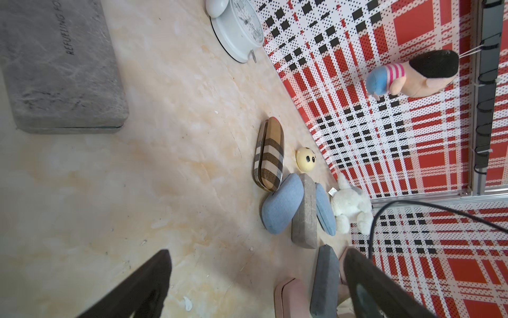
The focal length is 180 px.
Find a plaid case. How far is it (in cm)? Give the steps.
Position in the image: (270, 154)
Endpoints: (266, 191), (271, 117)
Size in pixels = sqrt((271 - 266)**2 + (191 - 117)**2) = 74 px
Physical size ~ 15.0 cm
Distance = focal length * physical size / size in pixels = 180 * 15.0 / 74 = 36.5 cm
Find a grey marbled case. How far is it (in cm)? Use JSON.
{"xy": [60, 69], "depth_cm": 13.3}
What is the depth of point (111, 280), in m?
0.154
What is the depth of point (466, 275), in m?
0.588
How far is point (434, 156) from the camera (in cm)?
65.0
